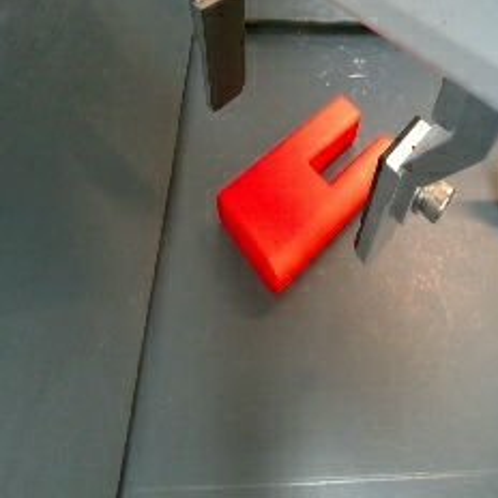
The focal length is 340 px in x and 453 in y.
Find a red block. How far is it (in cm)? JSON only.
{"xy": [282, 213], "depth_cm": 17.6}
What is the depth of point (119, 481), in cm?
13.1
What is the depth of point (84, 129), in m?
0.161
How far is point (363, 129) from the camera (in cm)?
23.6
